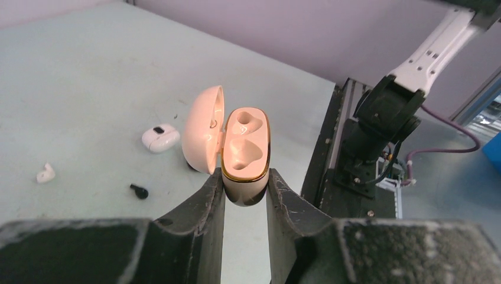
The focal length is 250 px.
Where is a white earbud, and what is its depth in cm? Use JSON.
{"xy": [46, 174], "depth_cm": 31.6}
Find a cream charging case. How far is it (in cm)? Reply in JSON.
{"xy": [242, 143], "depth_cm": 12.1}
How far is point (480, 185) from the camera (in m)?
0.497
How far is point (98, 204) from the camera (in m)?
0.313
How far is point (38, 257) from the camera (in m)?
0.031
